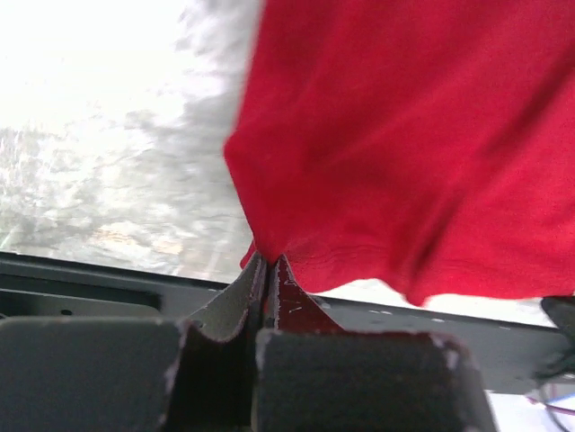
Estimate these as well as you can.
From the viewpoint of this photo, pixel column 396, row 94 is 14 cm away.
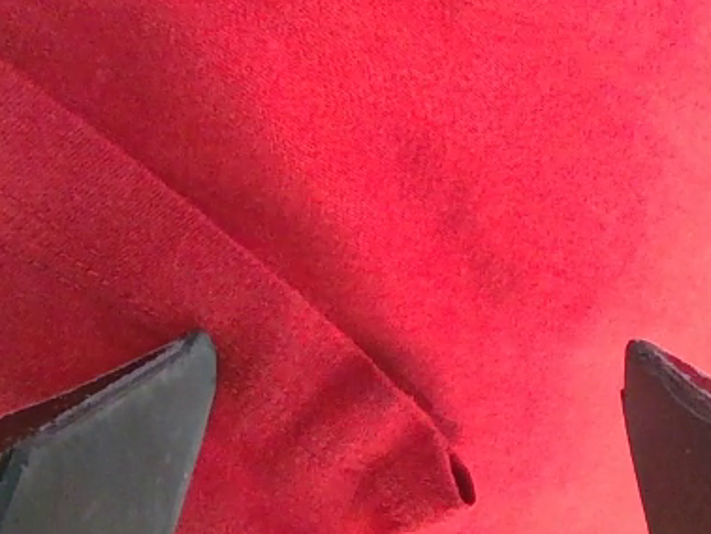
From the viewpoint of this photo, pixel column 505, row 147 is 17 cm away.
